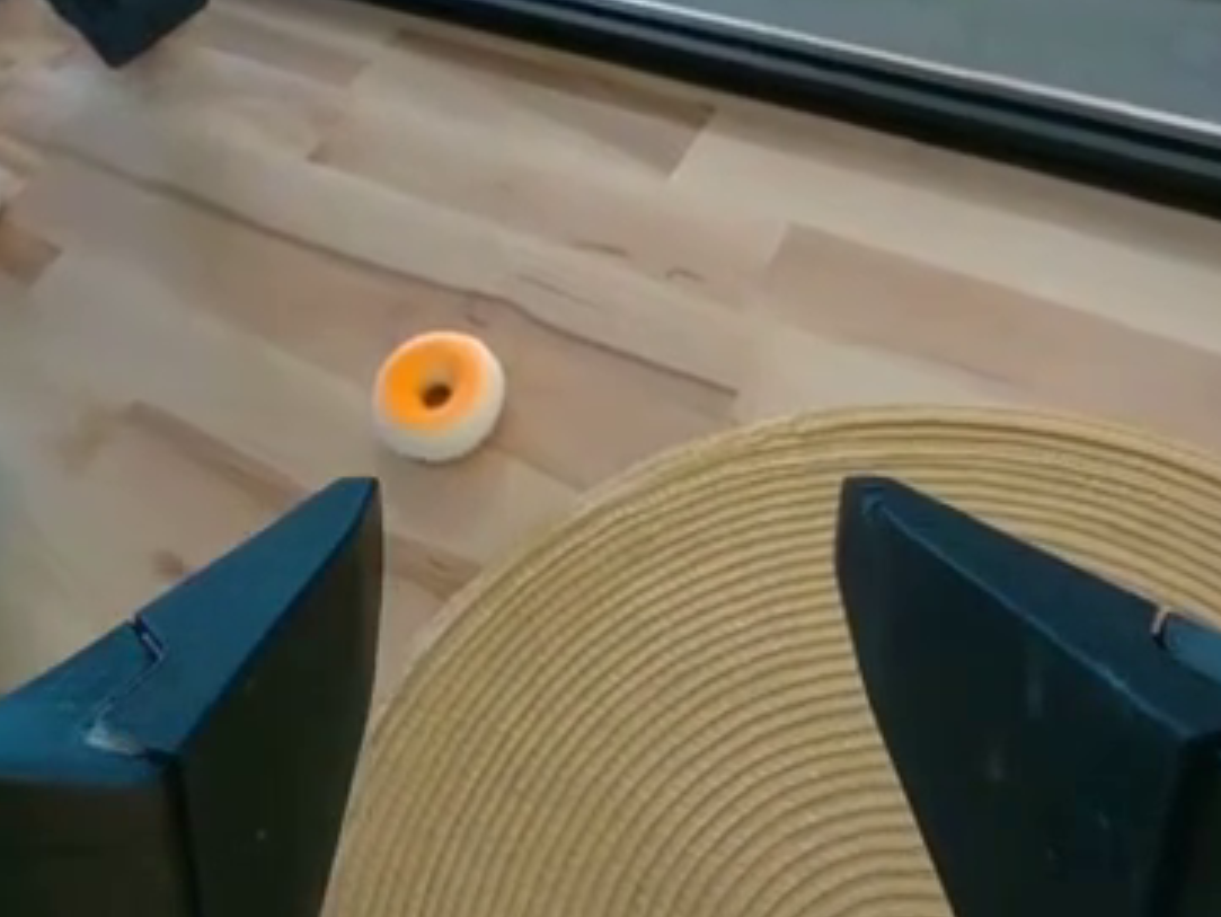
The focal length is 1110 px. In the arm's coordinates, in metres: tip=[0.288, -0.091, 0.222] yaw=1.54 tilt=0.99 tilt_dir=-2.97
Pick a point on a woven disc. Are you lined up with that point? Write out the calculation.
Woven disc: pixel (627, 793)
Going straight down, the gripper lands at: (826, 891)
Gap right in the image ~ -0.052 m
Gap up in the image ~ 0.027 m
Image right, in the arm's axes = (cos(yaw), sin(yaw)) = (cos(1.54), sin(1.54)) = (0.031, 1.000)
Image up, in the arm's axes = (-sin(yaw), cos(yaw)) = (-1.000, 0.031)
Move = gap right * image right + gap up * image up = -0.052 * (0.031, 1.000) + 0.027 * (-1.000, 0.031) = (-0.029, -0.051) m
New position = tip + move = (0.288, -0.091) + (-0.029, -0.051) = (0.259, -0.142) m
Length of the move = sqrt((-0.029)**2 + (-0.051)**2) = 0.059 m
Lined up (within 0.02 m)? 0.059 >= 0.02, so no
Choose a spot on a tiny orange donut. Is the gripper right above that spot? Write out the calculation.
Tiny orange donut: pixel (441, 377)
Going straight down, the gripper lands at: (826, 891)
Gap right in the image ~ -0.108 m
Gap up in the image ~ 0.169 m
Image right, in the arm's axes = (cos(yaw), sin(yaw)) = (cos(1.54), sin(1.54)) = (0.031, 1.000)
Image up, in the arm's axes = (-sin(yaw), cos(yaw)) = (-1.000, 0.031)
Move = gap right * image right + gap up * image up = -0.108 * (0.031, 1.000) + 0.169 * (-1.000, 0.031) = (-0.172, -0.103) m
New position = tip + move = (0.288, -0.091) + (-0.172, -0.103) = (0.116, -0.194) m
Length of the move = sqrt((-0.172)**2 + (-0.103)**2) = 0.200 m
Lined up (within 0.02 m)? 0.200 >= 0.02, so no
